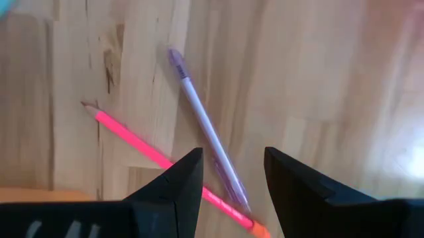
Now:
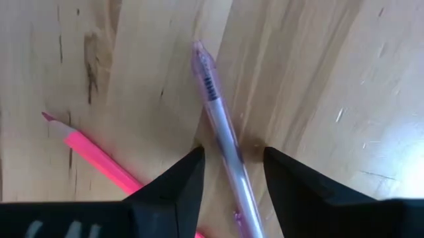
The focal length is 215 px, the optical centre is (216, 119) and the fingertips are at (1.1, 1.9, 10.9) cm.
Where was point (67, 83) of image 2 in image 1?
[94, 82]
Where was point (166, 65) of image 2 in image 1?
[153, 63]
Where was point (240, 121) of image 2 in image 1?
[204, 92]
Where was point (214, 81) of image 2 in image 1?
[184, 68]
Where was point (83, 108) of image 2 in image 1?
[105, 96]
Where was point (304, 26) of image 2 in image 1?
[232, 31]
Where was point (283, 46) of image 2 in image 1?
[222, 44]
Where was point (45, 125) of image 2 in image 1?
[82, 110]
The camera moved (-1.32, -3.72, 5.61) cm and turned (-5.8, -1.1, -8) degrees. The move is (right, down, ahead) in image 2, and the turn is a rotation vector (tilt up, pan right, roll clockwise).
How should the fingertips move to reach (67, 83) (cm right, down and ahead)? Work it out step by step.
Same point in image 1: (94, 82)
Lens distortion: small
Corrected for the turn = (94, 82) rotated by (5.8, 1.1, 8) degrees = (104, 43)
Parallax in y = 43 - 83 = -40 px
Pixels from centre = 43 - 119 = -76 px
Depth = (focal length * move down - pixels from centre * move ahead) / parallax = (215 * (-3.72) - (-76) * 5.61) / (-40) = (-799.8 - (-426.36)) / (-40) = -373.44 / (-40) = 9.3 cm
Right of the camera = (x - centre x) * depth / focal length = (67 - 216) * 9.3 / 215 = -6.4 cm
Down from the camera = (y - centre y) * depth / focal length = (83 - 119) * 9.3 / 215 = -1.6 cm
From the fingertips = (right, down, depth) - fingertips = (-6.4, -1.6, 9.3) - (1.1, 1.9, 10.9) = (-7.5, -3.5, -1.6) cm
Is that point where the fingertips would close? no
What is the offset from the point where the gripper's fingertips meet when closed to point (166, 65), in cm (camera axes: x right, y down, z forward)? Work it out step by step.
Same point in image 1: (153, 63)
Lens distortion: small
Corrected for the turn = (153, 63) rotated by (5.8, 1.1, 8) degrees = (166, 31)
Parallax in y = 31 - 65 = -34 px
Pixels from centre = 31 - 119 = -88 px
Depth = (focal length * move down - pixels from centre * move ahead) / parallax = (215 * (-3.72) - (-88) * 5.61) / (-34) = (-799.8 - (-493.68)) / (-34) = -306.12 / (-34) = 9.0 cm
Right of the camera = (x - centre x) * depth / focal length = (166 - 216) * 9.0 / 215 = -2.1 cm
Down from the camera = (y - centre y) * depth / focal length = (65 - 119) * 9.0 / 215 = -2.3 cm
From the fingertips = (right, down, depth) - fingertips = (-2.1, -2.3, 9.0) - (1.1, 1.9, 10.9) = (-3.2, -4.2, -1.9) cm
Is that point where the fingertips would close? no
